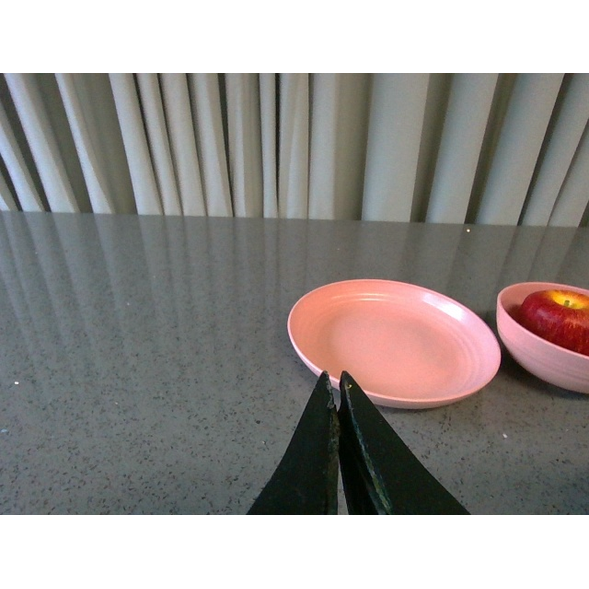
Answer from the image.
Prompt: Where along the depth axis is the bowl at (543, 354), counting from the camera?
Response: 289 mm.

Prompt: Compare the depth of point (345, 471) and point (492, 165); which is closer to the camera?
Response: Point (345, 471).

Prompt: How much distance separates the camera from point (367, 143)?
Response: 683 mm.

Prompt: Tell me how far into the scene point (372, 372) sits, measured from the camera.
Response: 330 mm.

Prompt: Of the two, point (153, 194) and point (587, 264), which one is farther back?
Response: Point (153, 194).

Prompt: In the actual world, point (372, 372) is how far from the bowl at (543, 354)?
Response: 136 mm.

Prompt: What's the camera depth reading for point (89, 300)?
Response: 438 mm.

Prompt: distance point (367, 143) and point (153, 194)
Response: 422 mm.

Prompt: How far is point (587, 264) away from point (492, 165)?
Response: 249 mm.

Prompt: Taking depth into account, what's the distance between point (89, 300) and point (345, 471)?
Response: 440 mm.

